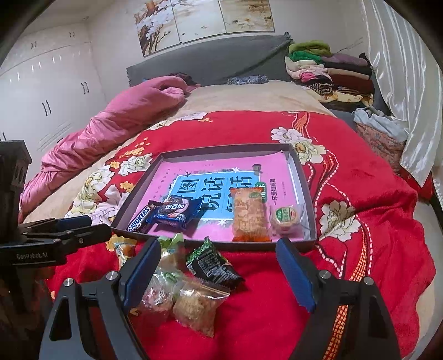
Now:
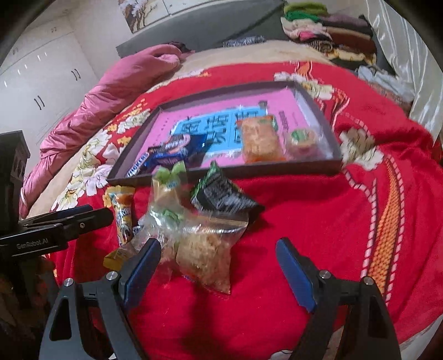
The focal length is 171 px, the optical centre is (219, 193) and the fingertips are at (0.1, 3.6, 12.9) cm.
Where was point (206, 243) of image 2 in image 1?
[197, 302]
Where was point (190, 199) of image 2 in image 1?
[186, 263]
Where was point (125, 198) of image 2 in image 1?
[128, 249]
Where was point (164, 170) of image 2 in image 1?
[166, 238]
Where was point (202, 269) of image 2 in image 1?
[193, 320]
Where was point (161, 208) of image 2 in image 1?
[162, 271]
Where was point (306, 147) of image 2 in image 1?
[287, 226]
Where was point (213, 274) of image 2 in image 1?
[201, 324]
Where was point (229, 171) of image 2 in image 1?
[219, 245]
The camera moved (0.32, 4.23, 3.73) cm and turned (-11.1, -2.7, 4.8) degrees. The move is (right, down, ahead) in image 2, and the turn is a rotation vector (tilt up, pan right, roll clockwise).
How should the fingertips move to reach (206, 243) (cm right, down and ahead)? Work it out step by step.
Same point in image 1: (197, 302)
Lens distortion: too large to triangulate
Estimated depth ≈ 12.2 cm
Right of the camera = (x - centre x) · depth / focal length = (206 - 219) · 12.2 / 171 = -0.9 cm
Down from the camera = (y - centre y) · depth / focal length = (243 - 193) · 12.2 / 171 = 3.6 cm
From the fingertips = (right, down, depth) - fingertips = (-0.9, 3.6, 12.2) - (0.1, 3.6, 12.9) = (-1.0, 0.0, -0.7) cm
Would the fingertips close on that exact spot? yes
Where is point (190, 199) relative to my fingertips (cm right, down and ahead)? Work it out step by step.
Same point in image 1: (186, 263)
Lens distortion: too large to triangulate
Estimated depth ≈ 17.2 cm
Right of the camera = (x - centre x) · depth / focal length = (190 - 219) · 17.2 / 171 = -2.9 cm
Down from the camera = (y - centre y) · depth / focal length = (199 - 193) · 17.2 / 171 = 0.6 cm
From the fingertips = (right, down, depth) - fingertips = (-2.9, 0.6, 17.2) - (0.1, 3.6, 12.9) = (-3.0, -3.0, 4.3) cm
Would the fingertips close on that exact spot? no
